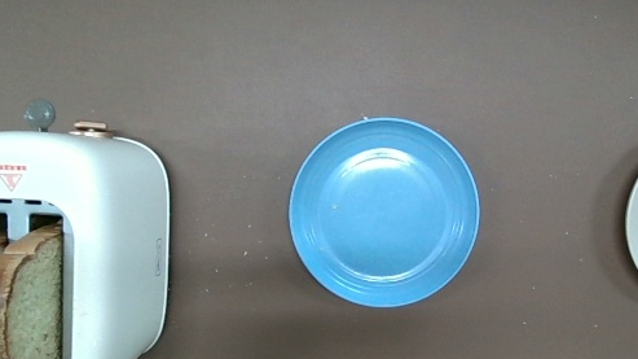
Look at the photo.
Is the width of the blue plate at pixel (386, 198) above 49 centimeters? True or false? -> false
Say how far the blue plate at pixel (386, 198) is from the toaster at pixel (17, 180). I need it in cm. A rough figure will do. Just the number. -> 33
Between the bread at pixel (21, 289) and the blue plate at pixel (386, 198), what's closest to the camera? -> bread
What distance is the toaster at pixel (17, 180) from the camera at? I need it in cm. A rough figure will do. Just the number. -> 37
